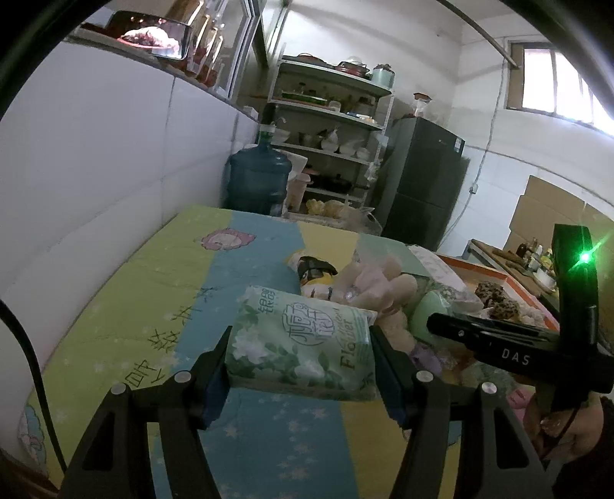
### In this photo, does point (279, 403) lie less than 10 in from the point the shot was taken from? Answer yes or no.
yes

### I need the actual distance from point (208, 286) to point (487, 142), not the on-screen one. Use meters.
approx. 2.419 m

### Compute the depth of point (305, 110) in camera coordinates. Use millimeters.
approx. 1649 mm

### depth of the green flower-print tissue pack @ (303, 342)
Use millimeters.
approx. 97 mm

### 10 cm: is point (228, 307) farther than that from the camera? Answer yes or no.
yes

